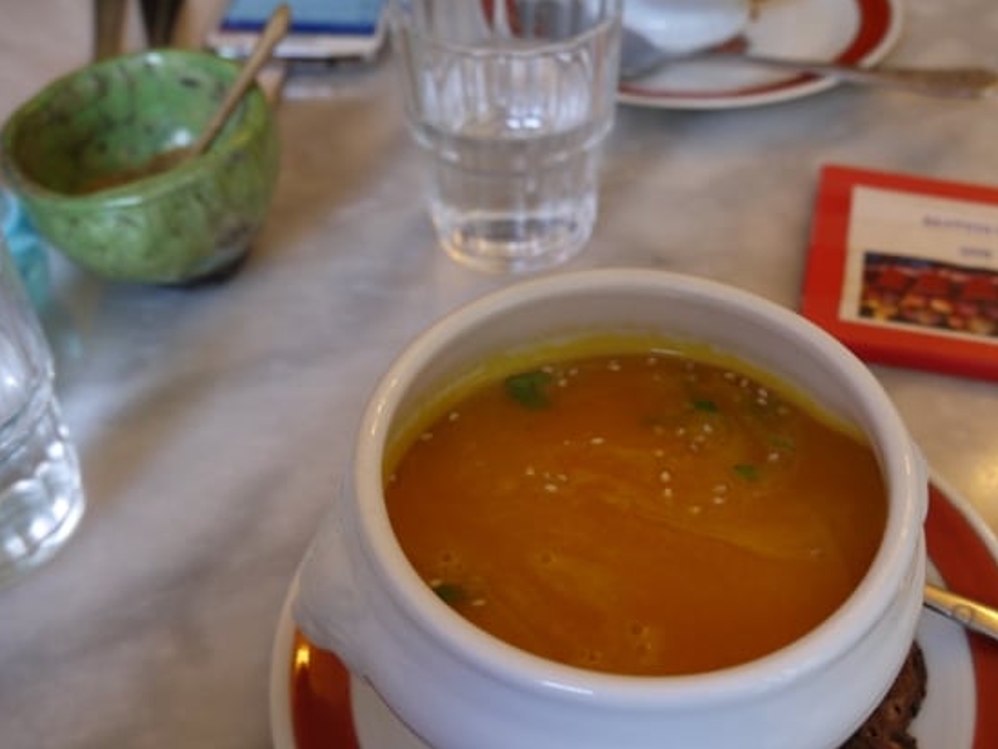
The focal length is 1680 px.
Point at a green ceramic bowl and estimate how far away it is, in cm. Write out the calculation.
Position in the image: (124, 144)
Edge pixels: (0, 144), (273, 188)
Size in the image = √((273 - 0)² + (188 - 144)²) = 277 px
Real size ≈ 8.8 cm
Depth = focal length × real size / size in the image = 1680 × 8.8 / 277 = 53.4 cm
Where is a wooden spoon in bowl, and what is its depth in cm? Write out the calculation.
Position in the image: (217, 117)
Edge pixels: (82, 191), (291, 20)
Size in the image = √((291 - 82)² + (191 - 20)²) = 270 px
Real size ≈ 8.9 cm
Depth = focal length × real size / size in the image = 1680 × 8.9 / 270 = 55.4 cm
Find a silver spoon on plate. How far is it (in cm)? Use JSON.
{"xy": [864, 75], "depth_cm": 62.9}
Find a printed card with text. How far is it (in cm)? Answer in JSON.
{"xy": [958, 277], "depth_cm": 56.6}
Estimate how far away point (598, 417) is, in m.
0.426
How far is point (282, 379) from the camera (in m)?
0.535
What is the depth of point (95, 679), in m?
0.455
